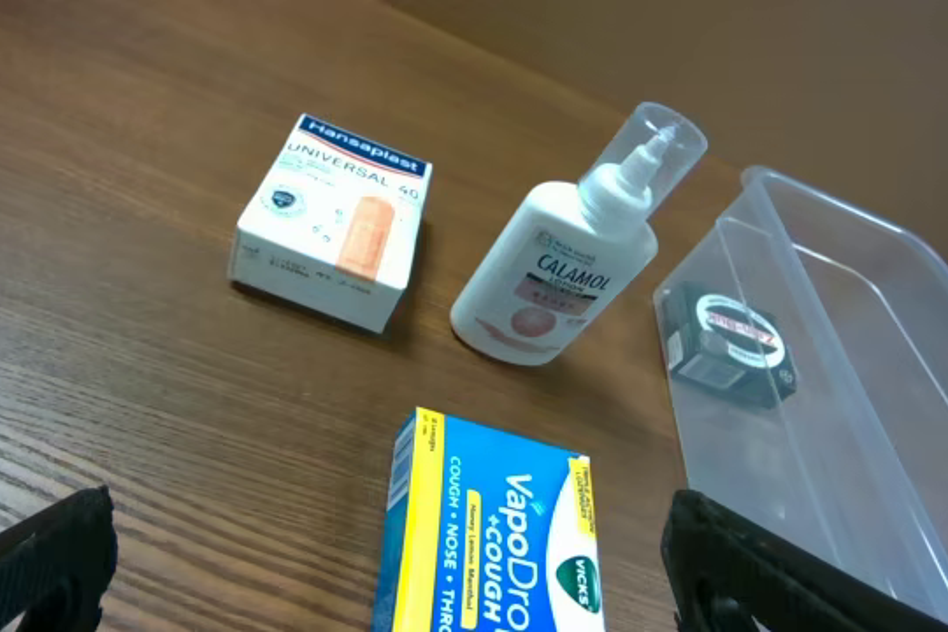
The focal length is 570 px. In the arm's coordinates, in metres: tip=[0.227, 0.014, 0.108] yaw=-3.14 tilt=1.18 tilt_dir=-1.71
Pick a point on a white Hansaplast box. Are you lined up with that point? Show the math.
White Hansaplast box: pixel (327, 230)
Spot straight below the gripper: below the picture
Offset right in the picture ≈ -0.003 m
Offset up in the picture ≈ 0.164 m
Picture right, in the arm's axes = (cos(yaw), sin(yaw)) = (cos(-3.14), sin(-3.14)) = (-1.000, -0.002)
Picture up, in the arm's axes = (-sin(yaw), cos(yaw)) = (0.002, -1.000)
Move = offset right × picture right + offset up × picture up = -0.003 × (-1.000, -0.002) + 0.164 × (0.002, -1.000) = (0.003, -0.164) m
Goal = tip + move = (0.227, 0.014) + (0.003, -0.164) = (0.230, -0.150) m
Length of the move = √(0.003² + (-0.164)²) = 0.164 m
Lined up (within 0.02 m)? 0.164 ≥ 0.02, so no
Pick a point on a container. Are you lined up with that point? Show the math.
Container: pixel (822, 457)
Spot straight below the gripper: below the picture
Offset right in the picture ≈ 0.194 m
Offset up in the picture ≈ 0.066 m
Picture right, in the arm's axes = (cos(yaw), sin(yaw)) = (cos(-3.14), sin(-3.14)) = (-1.000, -0.002)
Picture up, in the arm's axes = (-sin(yaw), cos(yaw)) = (0.002, -1.000)
Move = offset right × picture right + offset up × picture up = 0.194 × (-1.000, -0.002) + 0.066 × (0.002, -1.000) = (-0.194, -0.066) m
Goal = tip + move = (0.227, 0.014) + (-0.194, -0.066) = (0.033, -0.052) m
Length of the move = √((-0.194)² + (-0.066)²) = 0.205 m
Lined up (within 0.02 m)? 0.205 ≥ 0.02, so no
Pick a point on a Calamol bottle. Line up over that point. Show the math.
Calamol bottle: pixel (573, 248)
Spot straight below the gripper: below the picture
Offset right in the picture ≈ 0.094 m
Offset up in the picture ≈ 0.141 m
Picture right, in the arm's axes = (cos(yaw), sin(yaw)) = (cos(-3.14), sin(-3.14)) = (-1.000, -0.002)
Picture up, in the arm's axes = (-sin(yaw), cos(yaw)) = (0.002, -1.000)
Move = offset right × picture right + offset up × picture up = 0.094 × (-1.000, -0.002) + 0.141 × (0.002, -1.000) = (-0.094, -0.141) m
Goal = tip + move = (0.227, 0.014) + (-0.094, -0.141) = (0.133, -0.127) m
Length of the move = √((-0.094)² + (-0.141)²) = 0.169 m
Lined up before moving (within 0.02 m)? 0.169 ≥ 0.02, so no
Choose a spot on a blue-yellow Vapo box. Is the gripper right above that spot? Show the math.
Blue-yellow Vapo box: pixel (490, 543)
Spot straight below the gripper: below the picture
Offset right in the picture ≈ 0.070 m
Offset up in the picture ≈ 0.034 m
Picture right, in the arm's axes = (cos(yaw), sin(yaw)) = (cos(-3.14), sin(-3.14)) = (-1.000, -0.002)
Picture up, in the arm's axes = (-sin(yaw), cos(yaw)) = (0.002, -1.000)
Move = offset right × picture right + offset up × picture up = 0.070 × (-1.000, -0.002) + 0.034 × (0.002, -1.000) = (-0.070, -0.034) m
Goal = tip + move = (0.227, 0.014) + (-0.070, -0.034) = (0.157, -0.020) m
Length of the move = √((-0.070)² + (-0.034)²) = 0.078 m
Lined up (within 0.02 m)? 0.078 ≥ 0.02, so no
